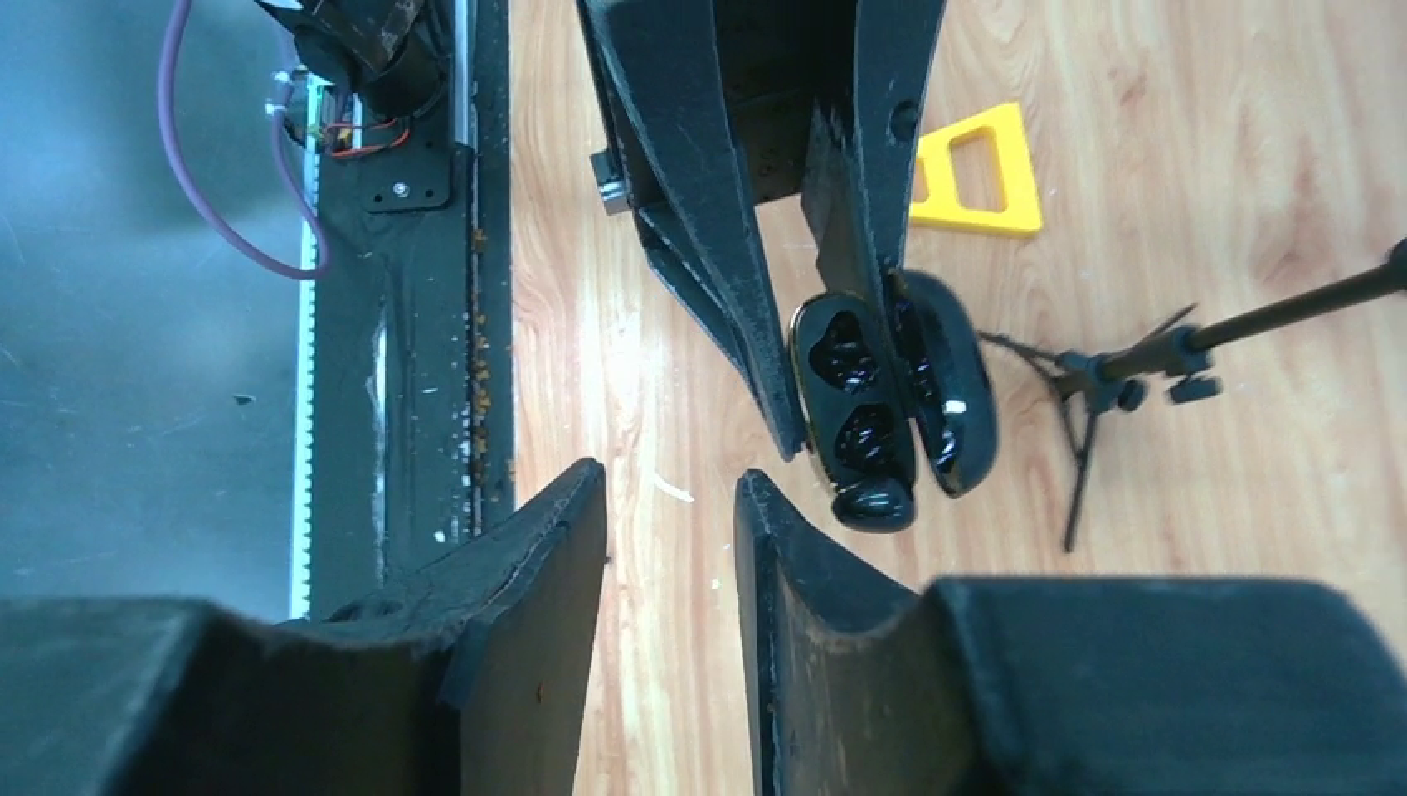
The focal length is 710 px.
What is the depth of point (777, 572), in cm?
8.7
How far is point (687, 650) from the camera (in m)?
0.48
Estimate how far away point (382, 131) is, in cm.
54.2
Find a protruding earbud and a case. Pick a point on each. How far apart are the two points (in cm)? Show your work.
Protruding earbud: pixel (875, 503), depth ≈ 16.1 cm
Case: pixel (863, 398), depth ≈ 16.6 cm
Offset across the image ≈ 2.4 cm
Depth offset = 16.6 − 16.1 = 0.5 cm
Distance = √(offset across the image² + depth offset²) = √(2.4² + 0.5²) = 2.5 cm
